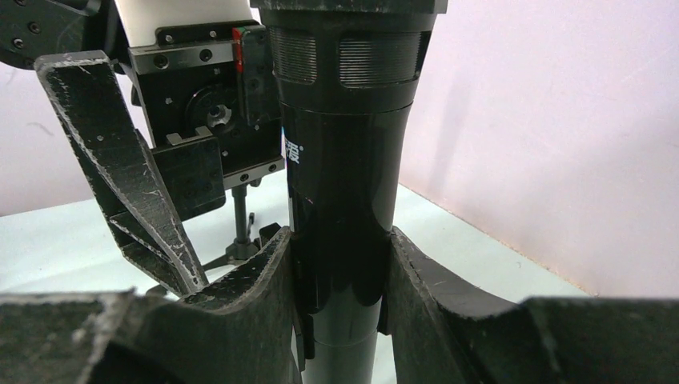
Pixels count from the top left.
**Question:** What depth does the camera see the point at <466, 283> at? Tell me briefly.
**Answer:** It's 3.4 inches away.

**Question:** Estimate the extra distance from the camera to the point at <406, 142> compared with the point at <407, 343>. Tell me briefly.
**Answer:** The point at <406, 142> is farther by 26.3 inches.

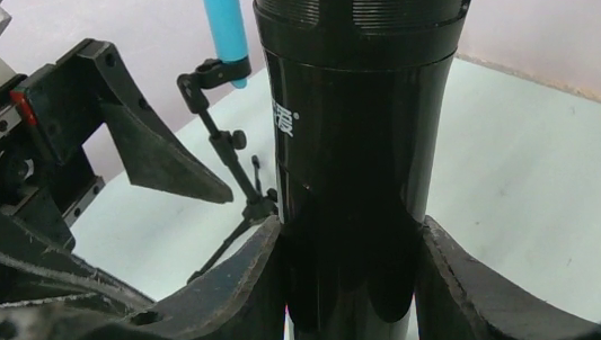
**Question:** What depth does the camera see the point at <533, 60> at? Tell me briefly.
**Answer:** It's 26.2 inches away.

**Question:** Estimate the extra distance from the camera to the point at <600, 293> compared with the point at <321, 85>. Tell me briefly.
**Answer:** The point at <600, 293> is farther by 13.6 inches.

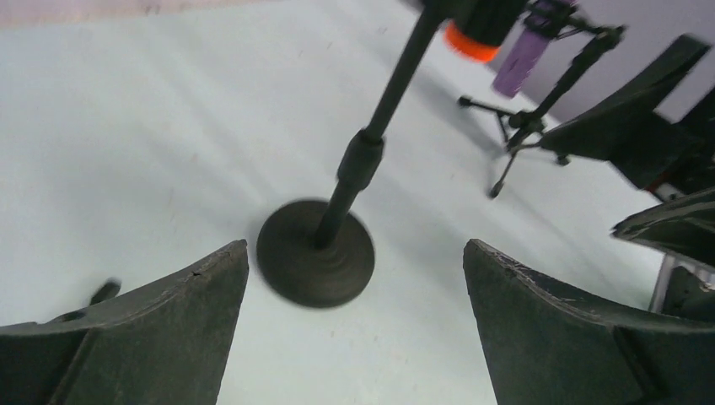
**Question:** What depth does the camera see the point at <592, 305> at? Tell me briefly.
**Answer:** It's 3.1 inches away.

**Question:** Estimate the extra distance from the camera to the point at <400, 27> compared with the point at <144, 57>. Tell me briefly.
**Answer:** The point at <400, 27> is farther by 10.4 inches.

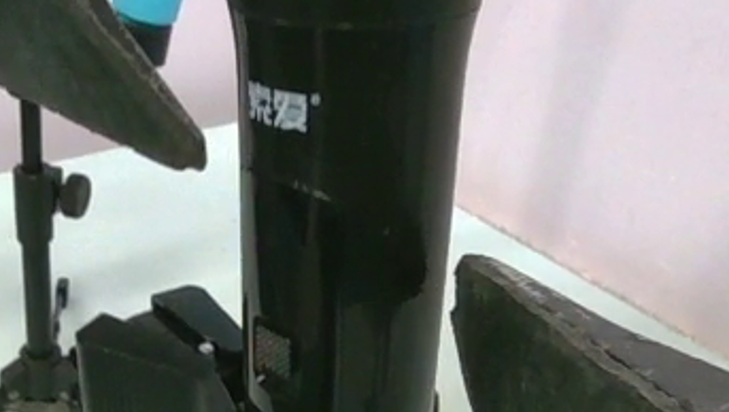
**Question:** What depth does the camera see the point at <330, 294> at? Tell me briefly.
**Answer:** It's 5.9 inches away.

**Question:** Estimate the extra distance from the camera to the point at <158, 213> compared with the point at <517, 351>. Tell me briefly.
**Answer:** The point at <158, 213> is farther by 22.9 inches.

